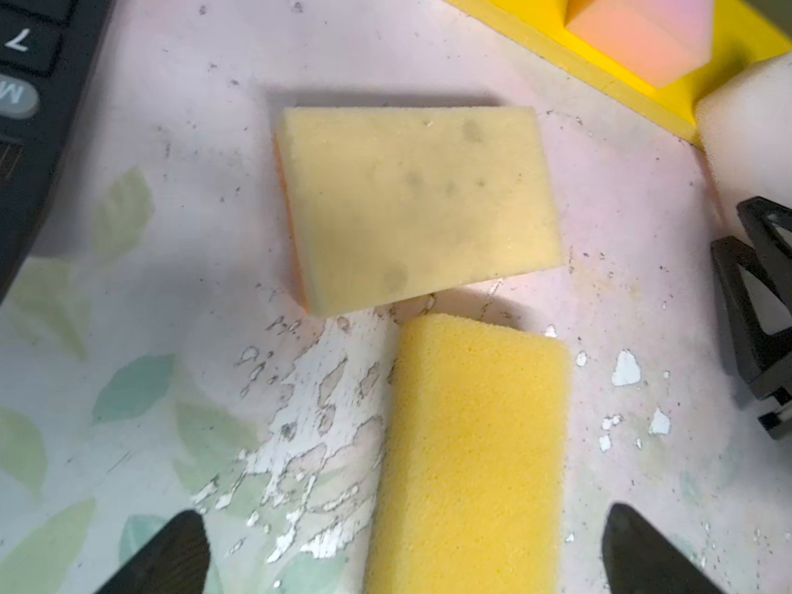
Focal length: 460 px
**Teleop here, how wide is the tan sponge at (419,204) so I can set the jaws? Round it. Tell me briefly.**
I'd estimate 0.07 m.

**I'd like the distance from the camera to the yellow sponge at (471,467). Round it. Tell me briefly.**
It's about 0.17 m away.

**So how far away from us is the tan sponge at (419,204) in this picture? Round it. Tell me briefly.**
Somewhere near 0.18 m.

